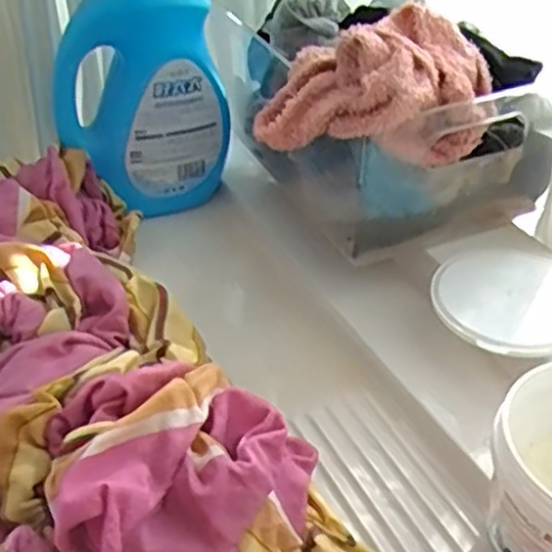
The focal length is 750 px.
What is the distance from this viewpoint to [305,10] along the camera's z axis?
2.280 feet

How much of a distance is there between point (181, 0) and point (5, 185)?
0.242m

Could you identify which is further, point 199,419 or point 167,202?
point 167,202

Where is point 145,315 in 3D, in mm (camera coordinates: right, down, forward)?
(-97, 30, 553)

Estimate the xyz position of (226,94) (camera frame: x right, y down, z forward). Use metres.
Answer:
(-0.051, -0.185, 0.761)

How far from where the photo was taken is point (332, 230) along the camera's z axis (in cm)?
64.1

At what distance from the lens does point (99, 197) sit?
73.9 centimetres

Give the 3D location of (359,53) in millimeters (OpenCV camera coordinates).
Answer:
(59, -157, 531)

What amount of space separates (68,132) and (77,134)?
0.012 meters

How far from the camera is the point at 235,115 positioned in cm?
79.0

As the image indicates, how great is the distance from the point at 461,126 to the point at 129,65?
12.77 inches

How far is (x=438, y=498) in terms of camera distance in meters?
0.524

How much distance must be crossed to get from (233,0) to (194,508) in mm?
659

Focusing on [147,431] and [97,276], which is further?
[97,276]

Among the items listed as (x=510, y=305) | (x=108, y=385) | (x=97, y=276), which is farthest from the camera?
(x=510, y=305)

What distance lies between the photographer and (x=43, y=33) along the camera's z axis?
2.543 ft

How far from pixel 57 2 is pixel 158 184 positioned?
21.3 cm

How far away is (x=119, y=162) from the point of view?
30.35 inches

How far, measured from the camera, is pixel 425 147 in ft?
1.950

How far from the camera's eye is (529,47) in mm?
1000

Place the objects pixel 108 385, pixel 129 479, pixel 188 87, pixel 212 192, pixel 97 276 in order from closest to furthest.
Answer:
pixel 129 479
pixel 108 385
pixel 97 276
pixel 188 87
pixel 212 192

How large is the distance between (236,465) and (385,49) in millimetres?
320
